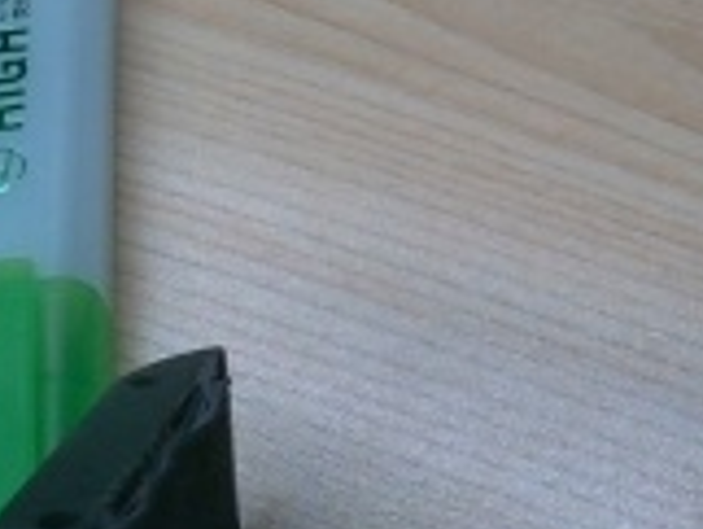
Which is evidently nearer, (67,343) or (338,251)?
(67,343)

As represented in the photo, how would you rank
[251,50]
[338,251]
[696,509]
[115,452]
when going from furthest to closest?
[251,50] → [338,251] → [696,509] → [115,452]

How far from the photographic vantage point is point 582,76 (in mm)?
145

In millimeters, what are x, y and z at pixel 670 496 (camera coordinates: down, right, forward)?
(27, 38, 107)

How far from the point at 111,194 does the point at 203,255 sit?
1.5 cm

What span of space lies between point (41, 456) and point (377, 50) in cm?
8.2

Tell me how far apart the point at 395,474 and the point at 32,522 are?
0.056 m

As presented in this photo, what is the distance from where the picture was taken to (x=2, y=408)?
104 mm

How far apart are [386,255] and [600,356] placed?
0.032 m

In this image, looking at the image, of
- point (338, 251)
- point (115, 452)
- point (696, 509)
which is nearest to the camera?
point (115, 452)

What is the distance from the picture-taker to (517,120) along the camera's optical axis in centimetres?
14.2

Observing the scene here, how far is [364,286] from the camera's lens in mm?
127

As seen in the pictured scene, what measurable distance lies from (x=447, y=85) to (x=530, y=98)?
13 mm

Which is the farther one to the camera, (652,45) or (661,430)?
(652,45)

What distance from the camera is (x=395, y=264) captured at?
0.422ft

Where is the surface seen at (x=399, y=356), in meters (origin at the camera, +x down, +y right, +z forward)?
(0.012, 0.006, 0.121)

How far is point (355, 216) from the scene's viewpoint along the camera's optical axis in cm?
13.4

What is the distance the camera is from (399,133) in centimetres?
14.2

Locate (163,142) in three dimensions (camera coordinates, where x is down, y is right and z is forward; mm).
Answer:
(-18, -27, 144)

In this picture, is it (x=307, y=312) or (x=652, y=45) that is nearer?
(x=307, y=312)

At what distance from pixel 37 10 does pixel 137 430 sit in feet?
0.278

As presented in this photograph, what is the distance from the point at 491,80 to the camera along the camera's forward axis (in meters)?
0.146

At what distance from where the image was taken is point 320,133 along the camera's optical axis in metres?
0.143
